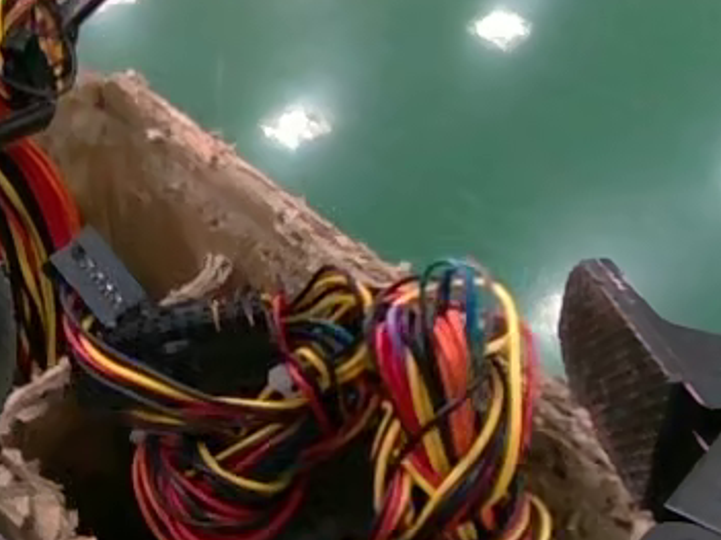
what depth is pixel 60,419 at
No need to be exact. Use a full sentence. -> The camera sees pixel 60,419 at a depth of 0.21 metres.
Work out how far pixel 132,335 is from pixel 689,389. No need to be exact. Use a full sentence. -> Taking depth into account, pixel 132,335 and pixel 689,389 are 0.12 metres apart.
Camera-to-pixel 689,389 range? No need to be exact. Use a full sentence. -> Measured from the camera, pixel 689,389 is 0.12 metres away.
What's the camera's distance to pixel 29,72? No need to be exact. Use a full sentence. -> Pixel 29,72 has a depth from the camera of 0.23 metres.
